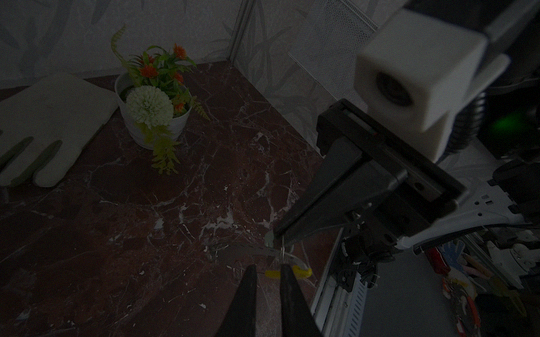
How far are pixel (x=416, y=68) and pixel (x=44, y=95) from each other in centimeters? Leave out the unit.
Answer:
58.2
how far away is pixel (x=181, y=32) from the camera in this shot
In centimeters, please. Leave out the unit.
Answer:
59.7
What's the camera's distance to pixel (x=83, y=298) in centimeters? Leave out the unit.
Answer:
26.9
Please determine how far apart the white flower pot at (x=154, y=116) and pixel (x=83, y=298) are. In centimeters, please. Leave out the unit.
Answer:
26.5
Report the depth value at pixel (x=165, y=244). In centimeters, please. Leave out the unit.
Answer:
35.0
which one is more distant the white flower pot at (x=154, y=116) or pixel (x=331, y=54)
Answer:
pixel (x=331, y=54)
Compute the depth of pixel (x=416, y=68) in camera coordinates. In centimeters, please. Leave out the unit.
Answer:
6.1
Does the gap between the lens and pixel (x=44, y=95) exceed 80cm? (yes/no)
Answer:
No
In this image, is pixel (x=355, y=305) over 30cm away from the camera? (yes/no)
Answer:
Yes
